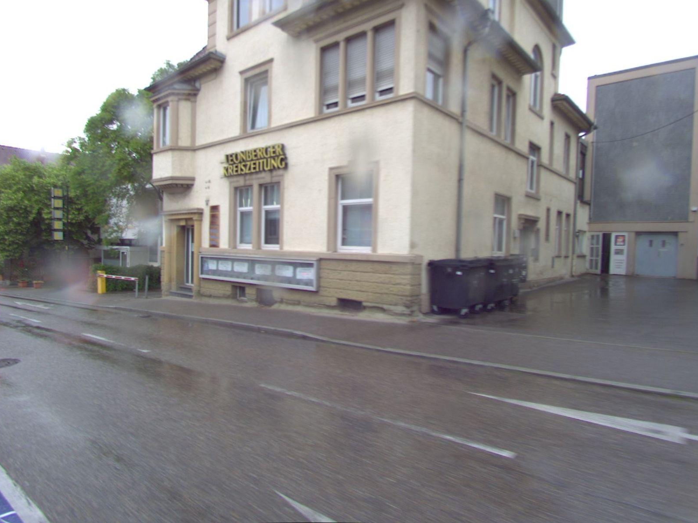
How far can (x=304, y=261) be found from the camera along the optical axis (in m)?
11.7

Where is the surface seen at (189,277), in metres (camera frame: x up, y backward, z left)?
(-0.62, -16.63, 6.27)

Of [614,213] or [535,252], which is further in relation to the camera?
[614,213]

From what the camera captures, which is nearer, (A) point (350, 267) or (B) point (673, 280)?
(A) point (350, 267)

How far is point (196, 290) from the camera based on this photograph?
584 inches

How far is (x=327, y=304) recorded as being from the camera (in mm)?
11266

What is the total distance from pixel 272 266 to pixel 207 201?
4.01 meters

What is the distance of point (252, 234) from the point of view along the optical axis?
1313cm

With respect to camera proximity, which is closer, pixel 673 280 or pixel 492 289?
pixel 492 289

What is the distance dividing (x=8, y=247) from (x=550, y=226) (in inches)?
1384

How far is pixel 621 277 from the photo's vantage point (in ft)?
75.6

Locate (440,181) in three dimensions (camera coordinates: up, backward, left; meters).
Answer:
(1.87, -10.75, -2.19)

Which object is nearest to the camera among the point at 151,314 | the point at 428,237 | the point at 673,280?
the point at 428,237

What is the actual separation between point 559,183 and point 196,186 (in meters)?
14.8

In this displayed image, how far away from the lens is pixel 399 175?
9.86 meters

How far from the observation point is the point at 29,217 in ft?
97.3

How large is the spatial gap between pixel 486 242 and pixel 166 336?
1175 cm

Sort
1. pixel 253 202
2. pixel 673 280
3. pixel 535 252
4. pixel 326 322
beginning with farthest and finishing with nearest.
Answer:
pixel 673 280
pixel 535 252
pixel 253 202
pixel 326 322

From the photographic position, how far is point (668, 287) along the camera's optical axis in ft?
72.3

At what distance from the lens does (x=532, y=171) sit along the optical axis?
17037 millimetres

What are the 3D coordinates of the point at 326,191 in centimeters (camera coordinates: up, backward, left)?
(175, -1122, 58)

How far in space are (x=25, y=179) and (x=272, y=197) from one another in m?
30.0

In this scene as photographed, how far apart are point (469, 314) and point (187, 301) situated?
9318 mm
